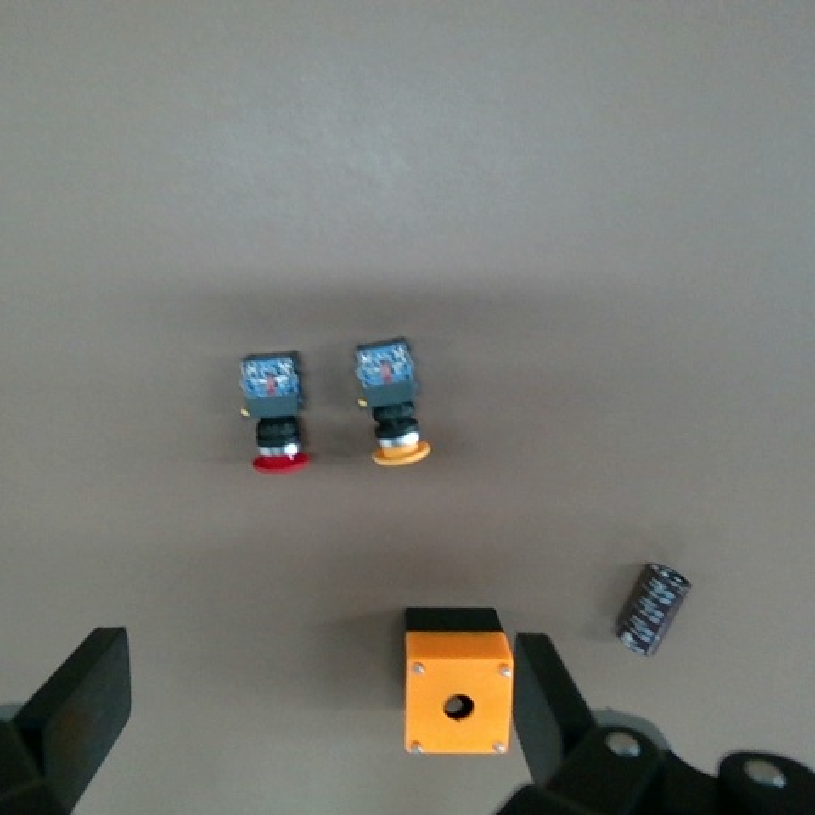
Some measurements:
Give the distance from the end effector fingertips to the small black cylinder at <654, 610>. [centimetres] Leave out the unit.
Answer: 38.9
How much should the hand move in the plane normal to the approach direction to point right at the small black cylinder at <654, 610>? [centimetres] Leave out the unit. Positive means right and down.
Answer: (22.0, 12.2)
